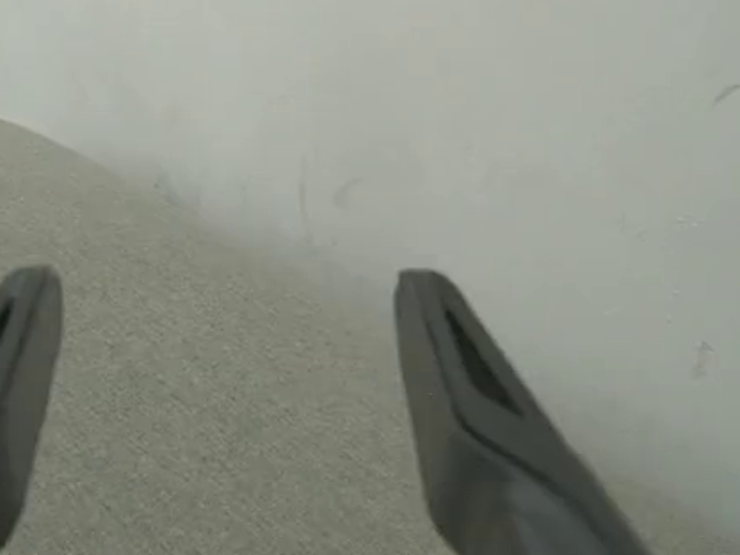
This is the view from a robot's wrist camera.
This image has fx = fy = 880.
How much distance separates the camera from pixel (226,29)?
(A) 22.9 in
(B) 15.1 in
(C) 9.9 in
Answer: (A)
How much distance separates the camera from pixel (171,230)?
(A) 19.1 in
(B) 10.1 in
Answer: (A)
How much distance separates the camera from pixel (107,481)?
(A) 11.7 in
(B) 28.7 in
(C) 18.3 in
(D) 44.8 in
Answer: (A)
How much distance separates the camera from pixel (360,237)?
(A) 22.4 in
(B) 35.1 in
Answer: (A)
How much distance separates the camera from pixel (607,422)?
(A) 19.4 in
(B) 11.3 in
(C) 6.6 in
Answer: (A)
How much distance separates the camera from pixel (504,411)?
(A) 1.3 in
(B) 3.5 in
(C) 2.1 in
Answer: (B)
